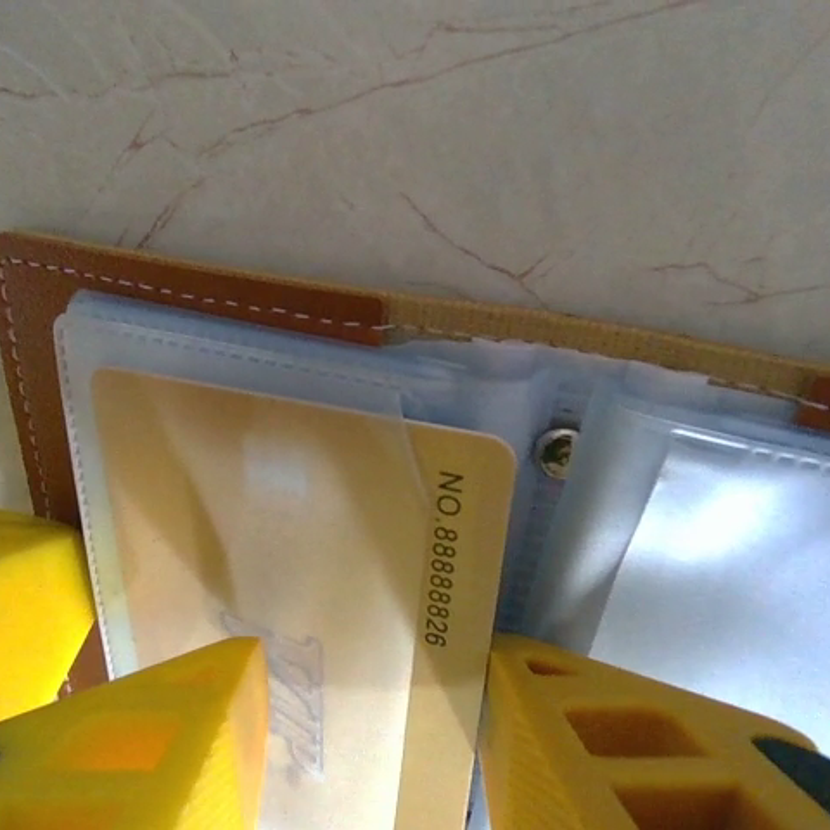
To come in line with the gripper, the card holder located at (194, 296) has to travel across the image to the right.
Moving the gold card located at (332, 571) over to the card holder located at (194, 296) requires a horizontal shift in the frame to the left.
Along the image's vertical axis, the gold card located at (332, 571) is displaced from the card holder located at (194, 296) in this direction: down.
